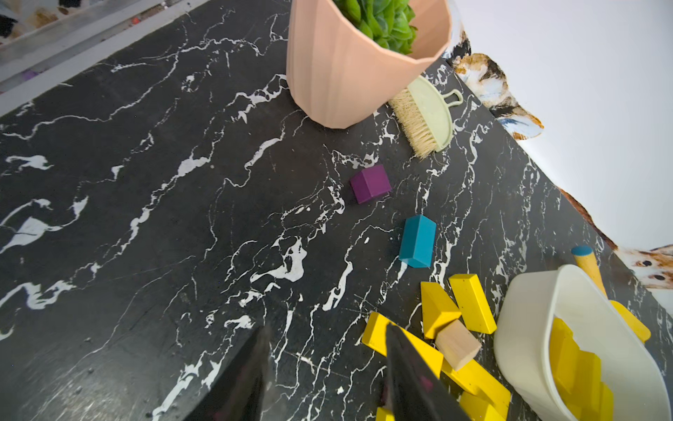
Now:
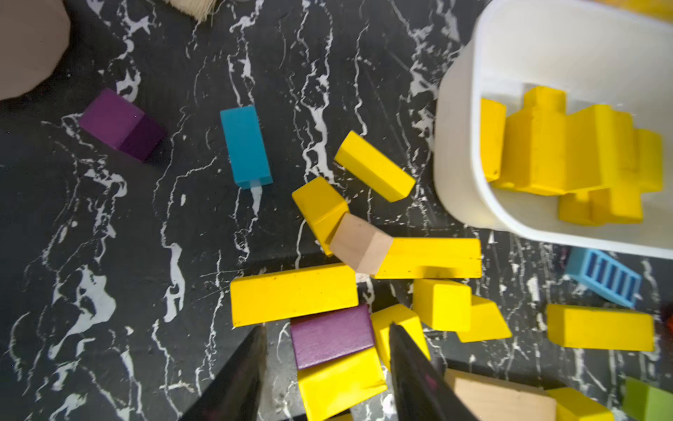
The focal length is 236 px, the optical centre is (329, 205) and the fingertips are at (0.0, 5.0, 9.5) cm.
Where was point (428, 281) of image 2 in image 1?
[481, 400]
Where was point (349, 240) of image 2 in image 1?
[461, 340]
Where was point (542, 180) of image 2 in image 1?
[561, 377]
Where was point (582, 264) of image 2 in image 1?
out of view
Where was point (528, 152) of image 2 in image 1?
[557, 355]
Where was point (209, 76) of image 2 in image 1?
[408, 185]
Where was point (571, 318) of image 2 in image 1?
out of view
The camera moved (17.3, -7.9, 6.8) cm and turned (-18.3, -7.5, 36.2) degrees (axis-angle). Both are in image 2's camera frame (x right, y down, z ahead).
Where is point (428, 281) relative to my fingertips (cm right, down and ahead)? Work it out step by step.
In image 1: (481, 400)
Lens distortion: small
Corrected for the turn = (481, 400) rotated by (18.3, 7.5, -36.2) degrees = (570, 190)
Shift in x = 570 - 428 = 142 px
Pixels from centre = 570 - 329 = 241 px
Depth = (focal length × move right - pixels from centre × move ahead) / shift = (236 × 17.3 - 241 × 6.8) / 142 = (4082.8 - 1638.8) / 142 = 2444 / 142 = 17.2 cm
Right of the camera ≈ 7.3 cm
Down from the camera ≈ 5.3 cm
Offset = (right, down, depth) - fingertips = (7.3, 5.3, 17.2) - (0.0, 5.0, 9.5) = (7.3, 0.3, 7.7) cm
Would the fingertips close on that exact spot? no
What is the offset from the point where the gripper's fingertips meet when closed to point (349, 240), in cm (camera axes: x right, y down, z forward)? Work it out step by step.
In image 1: (461, 340)
Lens distortion: small
Corrected for the turn = (461, 340) rotated by (18.3, 7.5, -36.2) degrees = (528, 154)
Shift in x = 528 - 349 = 179 px
Pixels from centre = 528 - 329 = 199 px
Depth = (focal length × move right - pixels from centre × move ahead) / shift = (236 × 17.3 - 199 × 6.8) / 179 = (4082.8 - 1353.2) / 179 = 2729.6 / 179 = 15.2 cm
Right of the camera = (x - centre x) × depth / focal length = (349 - 329) × 15.2 / 236 = 1.3 cm
Down from the camera = (y - centre y) × depth / focal length = (240 - 205) × 15.2 / 236 = 2.3 cm
Offset = (right, down, depth) - fingertips = (1.3, 2.3, 15.2) - (0.0, 5.0, 9.5) = (1.3, -2.7, 5.7) cm
Would the fingertips close on that exact spot? no
